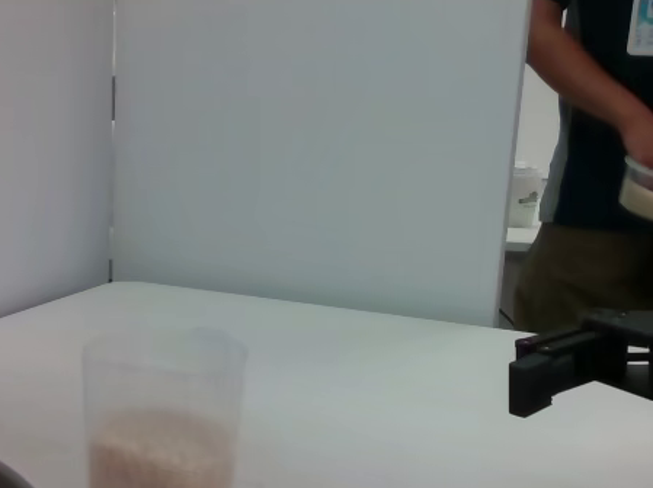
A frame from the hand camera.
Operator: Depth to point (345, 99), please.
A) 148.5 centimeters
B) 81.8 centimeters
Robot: B
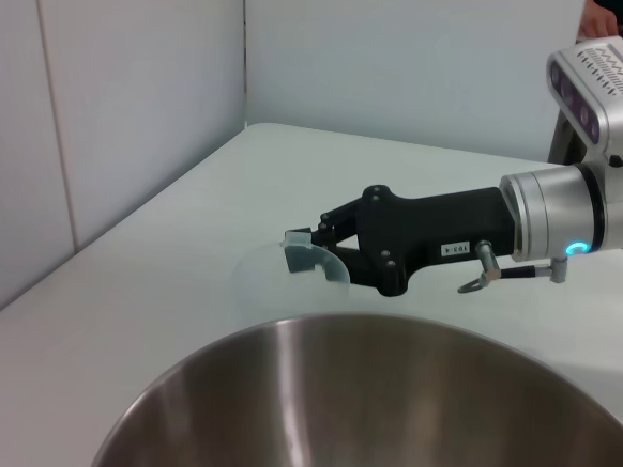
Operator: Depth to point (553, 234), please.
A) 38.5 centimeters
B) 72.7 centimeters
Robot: A
